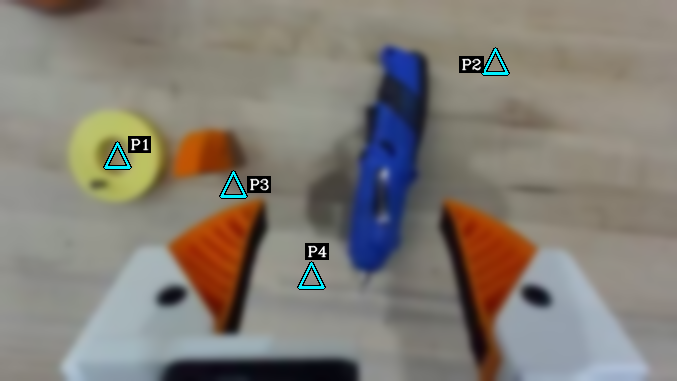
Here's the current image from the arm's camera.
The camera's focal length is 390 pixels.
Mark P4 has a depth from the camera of 15.8 in.
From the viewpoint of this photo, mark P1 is 15.4 in away.
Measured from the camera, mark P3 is 15.5 in away.
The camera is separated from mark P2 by 14.9 in.
